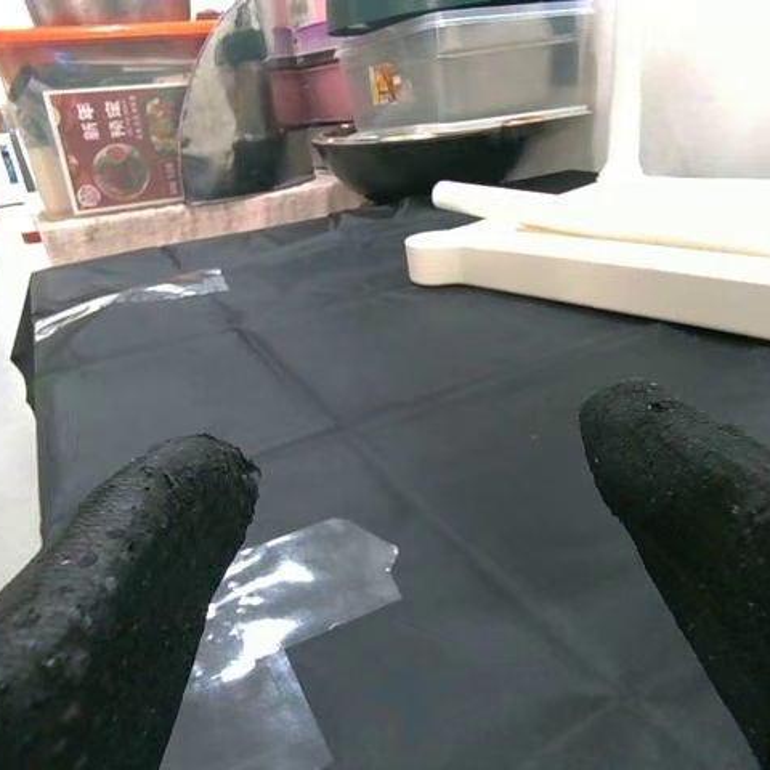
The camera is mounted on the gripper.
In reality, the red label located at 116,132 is 7 inches wide.
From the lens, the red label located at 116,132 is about 42 inches away.
